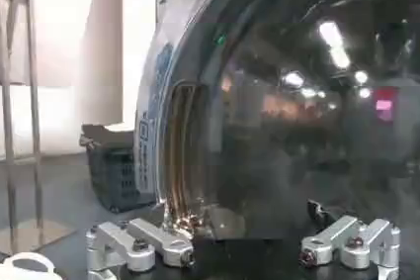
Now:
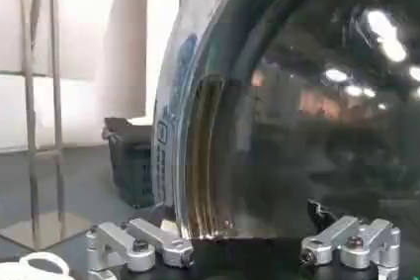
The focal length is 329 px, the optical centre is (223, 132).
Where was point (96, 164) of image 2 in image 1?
[73, 172]
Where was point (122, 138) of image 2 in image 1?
[99, 144]
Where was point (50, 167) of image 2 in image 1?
[29, 175]
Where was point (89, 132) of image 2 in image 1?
[65, 140]
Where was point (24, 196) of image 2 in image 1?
[0, 205]
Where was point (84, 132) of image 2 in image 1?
[60, 140]
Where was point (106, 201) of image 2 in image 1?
[85, 207]
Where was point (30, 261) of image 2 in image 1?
[14, 262]
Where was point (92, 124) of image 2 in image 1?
[68, 132]
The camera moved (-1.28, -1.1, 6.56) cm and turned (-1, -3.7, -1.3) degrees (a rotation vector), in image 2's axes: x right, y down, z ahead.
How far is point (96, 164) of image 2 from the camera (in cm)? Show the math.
In image 1: (73, 172)
Lens distortion: small
With the camera's turn undone = (73, 172) rotated by (1, 3.7, 1.3) degrees = (97, 162)
Shift in y = 162 - 164 = -2 px, too small to triangulate
Depth: about 250.8 cm
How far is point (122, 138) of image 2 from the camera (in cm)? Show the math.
In image 1: (99, 144)
Lens distortion: small
With the camera's turn undone = (99, 144) rotated by (1, 3.7, 1.3) degrees = (123, 136)
Shift in y = 136 - 138 = -2 px, too small to triangulate
Depth: about 155.2 cm
